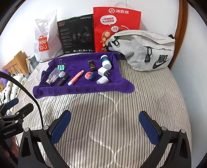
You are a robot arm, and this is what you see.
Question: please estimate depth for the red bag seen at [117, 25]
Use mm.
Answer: 285 millimeters.

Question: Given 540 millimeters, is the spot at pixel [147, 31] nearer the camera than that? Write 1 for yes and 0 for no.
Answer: 1

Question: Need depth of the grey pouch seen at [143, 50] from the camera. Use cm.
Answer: 25.6 centimeters.

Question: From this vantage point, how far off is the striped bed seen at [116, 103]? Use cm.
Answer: 24.5 centimeters.

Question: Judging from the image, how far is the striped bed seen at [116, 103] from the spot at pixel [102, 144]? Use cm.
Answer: 13.1 centimeters.

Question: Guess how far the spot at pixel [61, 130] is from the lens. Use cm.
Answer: 7.4 centimeters.

